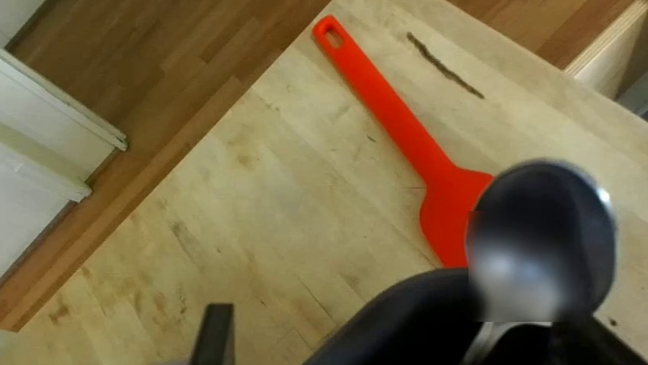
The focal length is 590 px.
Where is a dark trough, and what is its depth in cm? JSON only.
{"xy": [385, 323], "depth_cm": 20.6}
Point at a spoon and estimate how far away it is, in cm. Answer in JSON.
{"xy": [550, 236], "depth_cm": 15.3}
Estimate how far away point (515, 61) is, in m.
0.37
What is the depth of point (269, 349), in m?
0.40
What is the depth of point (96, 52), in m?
2.14
